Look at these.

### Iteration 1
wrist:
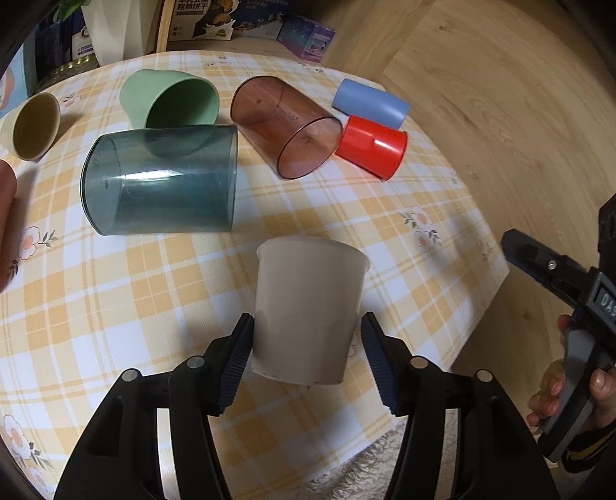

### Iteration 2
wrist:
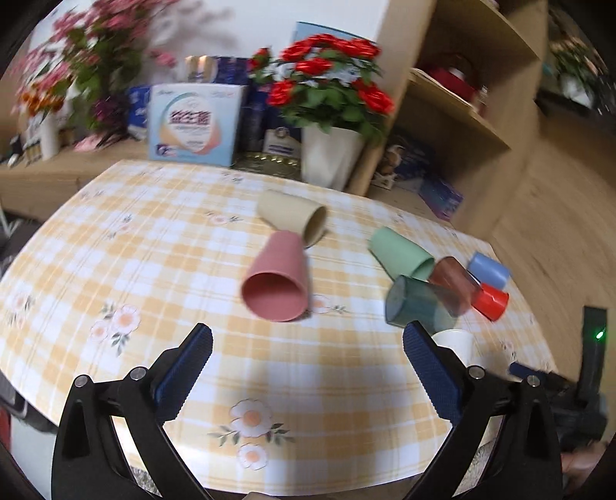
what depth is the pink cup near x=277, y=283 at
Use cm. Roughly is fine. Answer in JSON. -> {"value_cm": 28}
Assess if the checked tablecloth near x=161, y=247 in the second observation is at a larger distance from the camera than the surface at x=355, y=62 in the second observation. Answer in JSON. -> {"value": false}
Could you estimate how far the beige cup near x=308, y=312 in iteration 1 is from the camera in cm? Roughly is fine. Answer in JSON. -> {"value_cm": 9}
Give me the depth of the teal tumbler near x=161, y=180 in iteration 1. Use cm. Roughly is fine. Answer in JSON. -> {"value_cm": 10}
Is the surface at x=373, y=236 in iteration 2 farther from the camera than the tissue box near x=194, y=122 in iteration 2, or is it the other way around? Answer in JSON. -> {"value": "tissue box near x=194, y=122 in iteration 2"}
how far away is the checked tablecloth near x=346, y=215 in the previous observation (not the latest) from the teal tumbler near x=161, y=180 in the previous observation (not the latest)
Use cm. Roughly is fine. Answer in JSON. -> {"value_cm": 16}
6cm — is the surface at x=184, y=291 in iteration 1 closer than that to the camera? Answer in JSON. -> {"value": false}
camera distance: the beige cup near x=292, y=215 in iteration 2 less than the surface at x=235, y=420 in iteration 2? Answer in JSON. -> {"value": false}
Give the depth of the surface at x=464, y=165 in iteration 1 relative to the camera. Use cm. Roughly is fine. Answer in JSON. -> {"value_cm": 40}
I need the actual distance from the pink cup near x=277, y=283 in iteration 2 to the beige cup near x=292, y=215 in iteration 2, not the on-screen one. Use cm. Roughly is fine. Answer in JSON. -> {"value_cm": 11}
